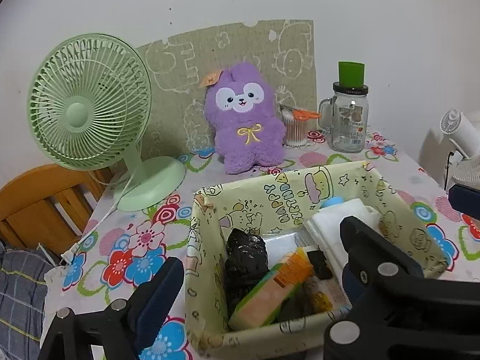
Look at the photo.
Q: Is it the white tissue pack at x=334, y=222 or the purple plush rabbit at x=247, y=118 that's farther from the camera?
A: purple plush rabbit
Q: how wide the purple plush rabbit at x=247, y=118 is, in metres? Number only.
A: 0.126
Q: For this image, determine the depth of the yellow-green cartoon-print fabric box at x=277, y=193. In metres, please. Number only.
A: 0.232
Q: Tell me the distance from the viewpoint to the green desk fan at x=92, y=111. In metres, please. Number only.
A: 0.208
